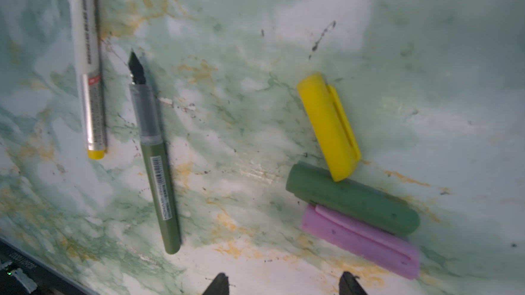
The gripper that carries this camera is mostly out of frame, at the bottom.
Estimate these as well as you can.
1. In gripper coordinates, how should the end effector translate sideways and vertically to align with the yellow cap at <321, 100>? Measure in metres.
0.016 m to the right, then 0.075 m up
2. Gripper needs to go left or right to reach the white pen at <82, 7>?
Left
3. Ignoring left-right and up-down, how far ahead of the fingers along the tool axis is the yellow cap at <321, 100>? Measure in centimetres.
Roughly 2.0 cm
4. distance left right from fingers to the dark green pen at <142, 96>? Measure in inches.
2.9 in to the left
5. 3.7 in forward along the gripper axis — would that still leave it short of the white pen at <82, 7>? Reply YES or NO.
NO
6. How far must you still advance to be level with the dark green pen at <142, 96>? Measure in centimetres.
Roughly 5.1 cm
